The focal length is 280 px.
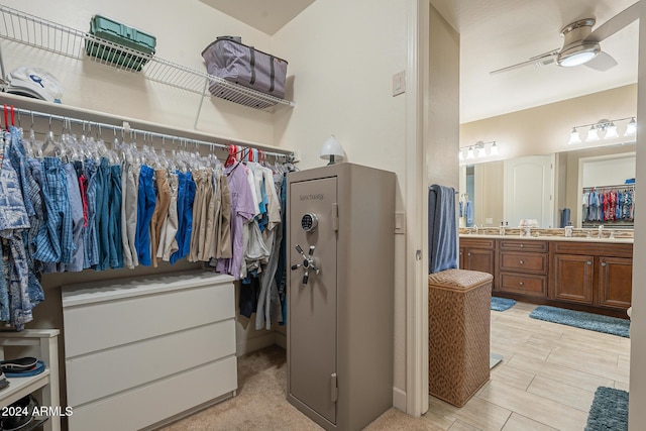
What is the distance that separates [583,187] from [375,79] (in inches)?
135

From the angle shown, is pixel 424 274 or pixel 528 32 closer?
pixel 424 274

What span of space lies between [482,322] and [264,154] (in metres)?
1.92

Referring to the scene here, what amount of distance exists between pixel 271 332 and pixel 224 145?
63.6 inches

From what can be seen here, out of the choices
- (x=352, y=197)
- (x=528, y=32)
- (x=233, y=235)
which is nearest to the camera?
(x=352, y=197)

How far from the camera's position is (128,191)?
147 centimetres

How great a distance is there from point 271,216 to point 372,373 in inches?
44.5

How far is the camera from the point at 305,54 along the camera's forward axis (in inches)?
88.6

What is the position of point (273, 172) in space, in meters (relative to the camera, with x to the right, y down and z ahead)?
(-0.37, -0.32, 2.11)

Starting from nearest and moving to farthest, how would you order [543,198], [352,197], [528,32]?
[352,197], [528,32], [543,198]

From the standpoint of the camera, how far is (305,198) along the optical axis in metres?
1.58

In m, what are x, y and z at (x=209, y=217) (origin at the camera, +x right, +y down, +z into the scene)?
(-0.69, 0.01, 1.73)

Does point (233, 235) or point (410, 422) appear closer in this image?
point (410, 422)

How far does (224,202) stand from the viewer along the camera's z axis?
179cm

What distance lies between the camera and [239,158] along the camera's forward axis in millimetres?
2047

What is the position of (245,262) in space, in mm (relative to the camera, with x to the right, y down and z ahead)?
(-510, 313, 1870)

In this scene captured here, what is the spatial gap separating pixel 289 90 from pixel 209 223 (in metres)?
1.37

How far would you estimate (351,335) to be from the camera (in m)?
1.38

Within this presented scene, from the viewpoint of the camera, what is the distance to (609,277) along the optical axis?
2.92m

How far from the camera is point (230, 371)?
170cm

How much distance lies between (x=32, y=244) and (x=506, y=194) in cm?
485

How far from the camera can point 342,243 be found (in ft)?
4.55

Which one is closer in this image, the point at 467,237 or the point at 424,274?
the point at 424,274
